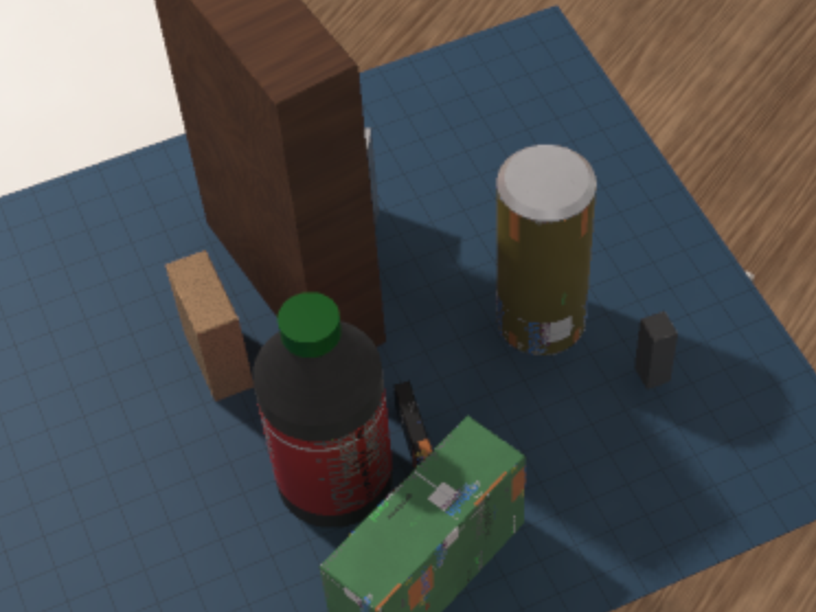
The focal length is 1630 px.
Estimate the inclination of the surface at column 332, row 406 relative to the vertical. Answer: 33 degrees
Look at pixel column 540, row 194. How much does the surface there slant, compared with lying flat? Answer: 0 degrees
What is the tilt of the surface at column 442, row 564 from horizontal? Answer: 90 degrees
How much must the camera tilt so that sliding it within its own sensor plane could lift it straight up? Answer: 54 degrees
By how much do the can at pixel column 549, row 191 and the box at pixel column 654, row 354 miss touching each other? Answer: 3.7 centimetres
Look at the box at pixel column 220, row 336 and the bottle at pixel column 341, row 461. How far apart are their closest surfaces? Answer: 4.6 centimetres
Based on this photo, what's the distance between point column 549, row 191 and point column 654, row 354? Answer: 12.1 centimetres
